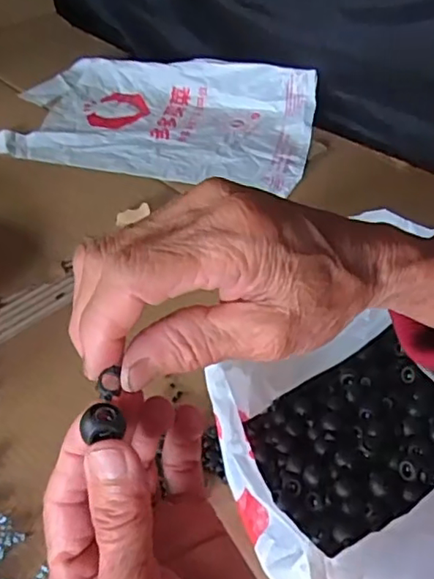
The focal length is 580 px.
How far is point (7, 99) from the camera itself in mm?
801

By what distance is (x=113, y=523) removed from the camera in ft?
0.630

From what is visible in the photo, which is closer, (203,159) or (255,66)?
(203,159)

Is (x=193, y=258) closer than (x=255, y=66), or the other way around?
(x=193, y=258)

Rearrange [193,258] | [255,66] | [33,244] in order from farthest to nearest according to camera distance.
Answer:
[255,66], [33,244], [193,258]

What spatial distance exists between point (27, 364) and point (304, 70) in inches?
19.63

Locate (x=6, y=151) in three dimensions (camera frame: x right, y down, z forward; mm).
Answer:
(-255, -168, 687)

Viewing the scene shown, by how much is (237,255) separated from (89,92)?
0.712m

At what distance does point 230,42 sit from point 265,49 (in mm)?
57

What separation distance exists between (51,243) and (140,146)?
193 mm

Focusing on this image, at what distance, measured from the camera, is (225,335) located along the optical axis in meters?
0.196

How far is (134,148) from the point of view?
2.275 ft

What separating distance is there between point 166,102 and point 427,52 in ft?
1.081

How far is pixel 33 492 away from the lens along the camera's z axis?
39.8cm

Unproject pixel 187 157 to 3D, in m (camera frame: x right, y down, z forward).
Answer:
(-0.035, -0.156, 0.683)

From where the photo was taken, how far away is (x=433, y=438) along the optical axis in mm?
381

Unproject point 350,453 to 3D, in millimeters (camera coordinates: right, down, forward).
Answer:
(85, 105, 384)

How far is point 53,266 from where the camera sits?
1.807 ft

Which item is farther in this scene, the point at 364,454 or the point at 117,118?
the point at 117,118

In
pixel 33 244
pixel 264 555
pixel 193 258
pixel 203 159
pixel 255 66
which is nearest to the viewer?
pixel 193 258

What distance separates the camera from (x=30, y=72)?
2.982ft

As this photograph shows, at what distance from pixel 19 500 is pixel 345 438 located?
0.731 ft

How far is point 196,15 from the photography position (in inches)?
31.90
